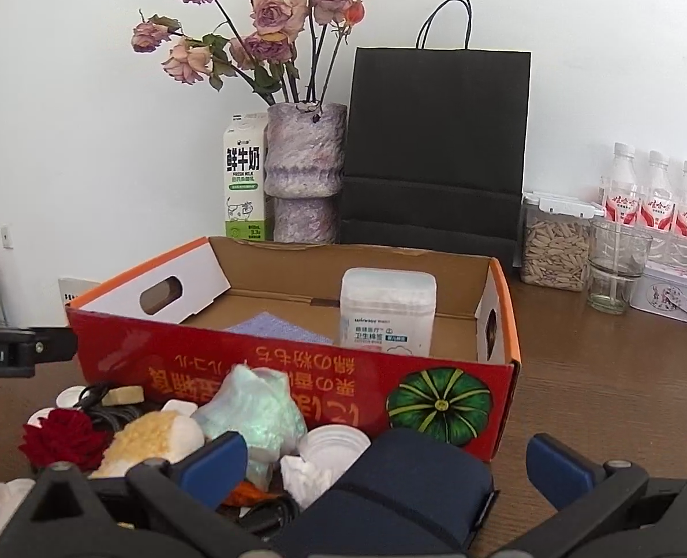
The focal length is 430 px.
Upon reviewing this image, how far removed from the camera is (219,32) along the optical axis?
2.405 feet

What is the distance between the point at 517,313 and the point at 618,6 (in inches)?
21.33

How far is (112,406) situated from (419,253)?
1.035 feet

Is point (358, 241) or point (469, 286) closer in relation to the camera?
point (469, 286)

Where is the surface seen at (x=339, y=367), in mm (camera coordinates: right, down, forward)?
(-3, 48, 234)

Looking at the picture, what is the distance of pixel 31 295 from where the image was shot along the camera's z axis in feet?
4.081

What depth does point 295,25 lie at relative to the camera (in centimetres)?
50.5

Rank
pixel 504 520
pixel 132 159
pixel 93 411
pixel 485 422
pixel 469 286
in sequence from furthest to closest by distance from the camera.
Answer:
1. pixel 132 159
2. pixel 469 286
3. pixel 93 411
4. pixel 485 422
5. pixel 504 520

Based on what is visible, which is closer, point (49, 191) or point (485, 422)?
point (485, 422)

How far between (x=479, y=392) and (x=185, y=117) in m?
0.833

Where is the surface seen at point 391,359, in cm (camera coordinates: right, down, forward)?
(2.5, 4.3, 22.3)

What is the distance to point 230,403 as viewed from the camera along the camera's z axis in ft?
0.675

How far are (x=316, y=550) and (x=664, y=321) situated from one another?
1.752ft

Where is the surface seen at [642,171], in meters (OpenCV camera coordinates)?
(0.441, -0.180, 0.521)

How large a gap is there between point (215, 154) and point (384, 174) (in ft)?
1.303

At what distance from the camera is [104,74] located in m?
0.868

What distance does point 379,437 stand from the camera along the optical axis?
22.9 centimetres

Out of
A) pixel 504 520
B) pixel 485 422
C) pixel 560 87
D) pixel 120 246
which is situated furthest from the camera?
pixel 120 246

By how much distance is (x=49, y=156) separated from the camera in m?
1.016

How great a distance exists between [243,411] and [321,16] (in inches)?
20.38

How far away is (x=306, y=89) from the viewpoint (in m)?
0.639

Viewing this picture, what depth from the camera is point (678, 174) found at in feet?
1.663

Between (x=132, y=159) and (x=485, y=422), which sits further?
(x=132, y=159)
